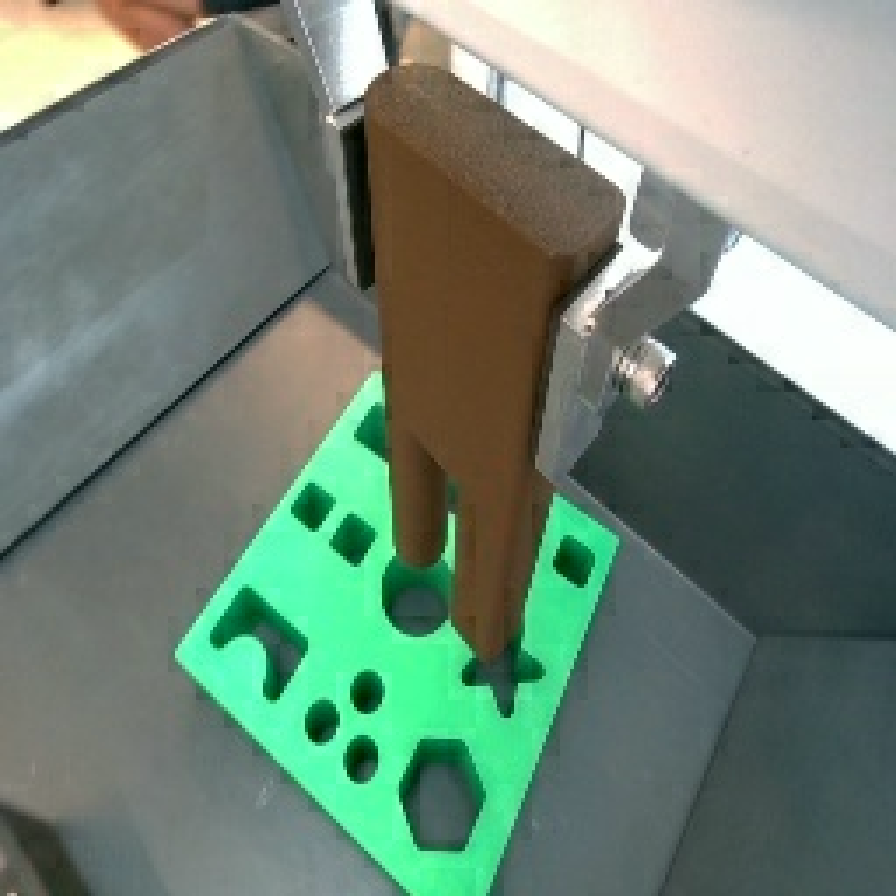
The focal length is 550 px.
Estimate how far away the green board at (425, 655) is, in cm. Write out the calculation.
True size ≈ 22.8 cm
Edge pixels: (253, 541), (545, 735)
Size in the image = sqrt((545 - 253)^2 + (735 - 541)^2) = 351 px
Depth = focal length * true size / size in the image = 550 * 22.8 / 351 = 35.7 cm
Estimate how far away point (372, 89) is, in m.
0.125
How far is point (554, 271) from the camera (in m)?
0.102
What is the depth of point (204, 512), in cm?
46.8
